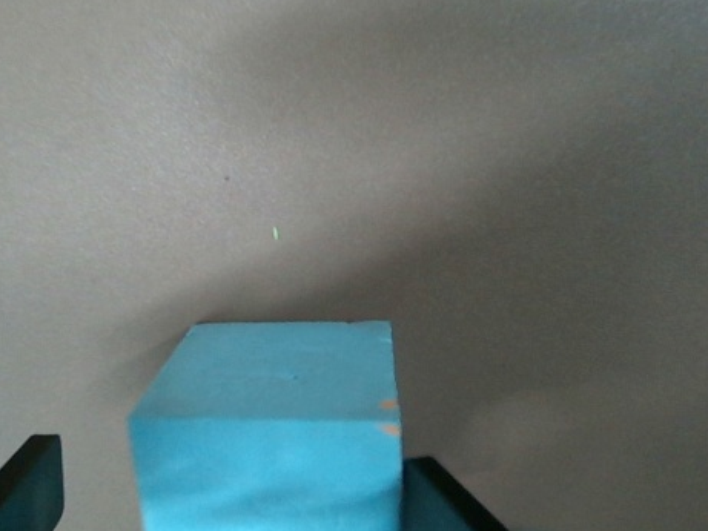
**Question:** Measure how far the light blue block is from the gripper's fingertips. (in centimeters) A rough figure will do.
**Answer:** 4

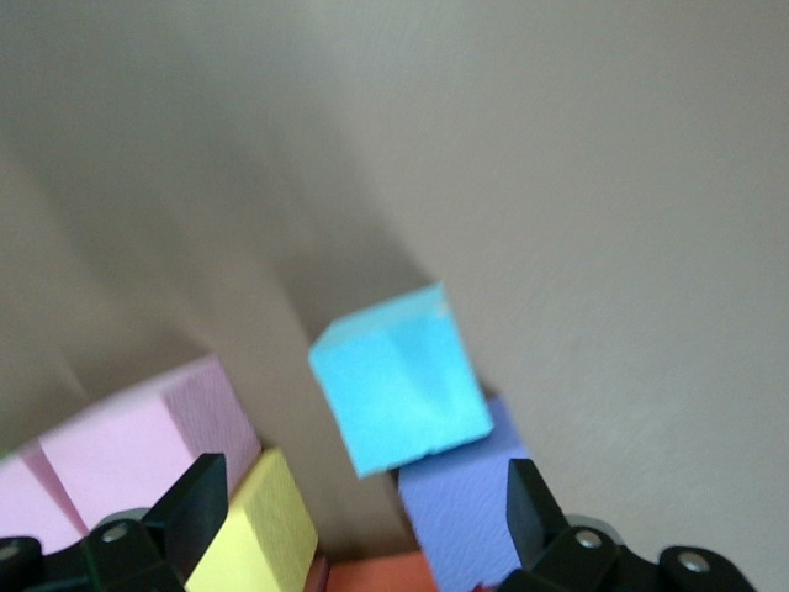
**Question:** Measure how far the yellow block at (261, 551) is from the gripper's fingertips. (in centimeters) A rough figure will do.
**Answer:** 9

